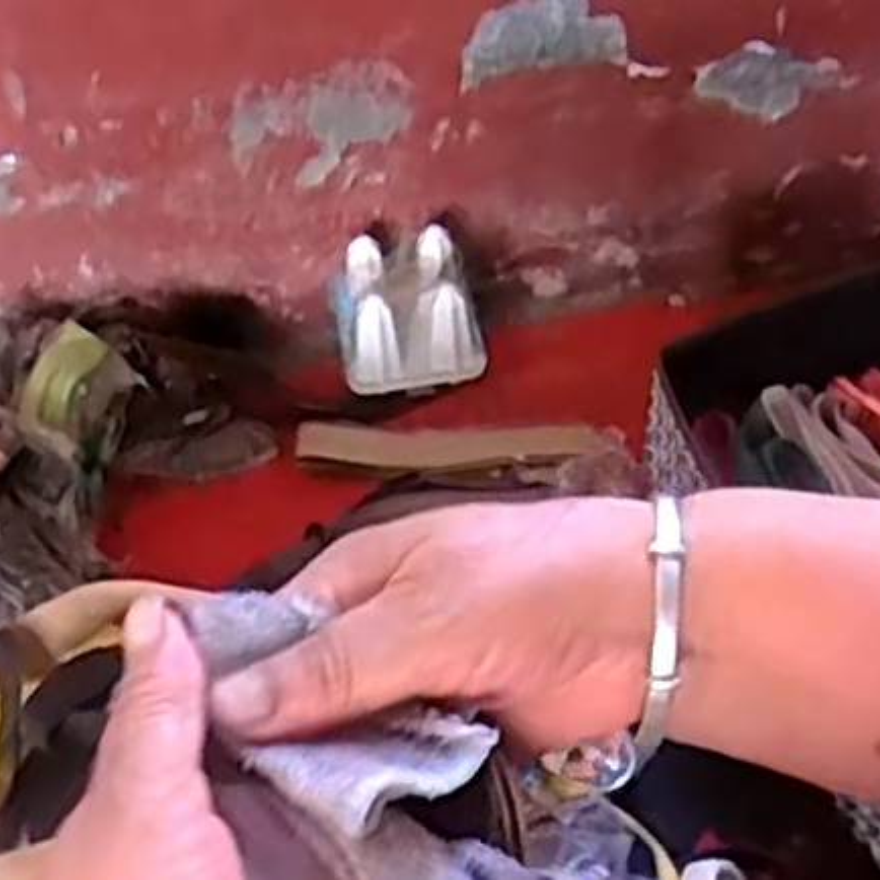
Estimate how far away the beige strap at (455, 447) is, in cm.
105.4
